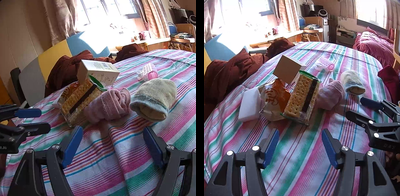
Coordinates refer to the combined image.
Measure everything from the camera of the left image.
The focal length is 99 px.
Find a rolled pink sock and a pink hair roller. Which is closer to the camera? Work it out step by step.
Rolled pink sock: pixel (109, 104), depth ≈ 14.2 cm
Pink hair roller: pixel (148, 72), depth ≈ 22.2 cm
Compare the depths: 14.2 < 22.2
Closer to the camera: rolled pink sock
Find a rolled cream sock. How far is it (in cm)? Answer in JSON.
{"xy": [155, 98], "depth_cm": 12.3}
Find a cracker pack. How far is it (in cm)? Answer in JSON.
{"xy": [79, 99], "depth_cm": 18.5}
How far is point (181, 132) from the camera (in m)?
0.10
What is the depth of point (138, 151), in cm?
10.0
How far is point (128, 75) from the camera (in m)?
0.30
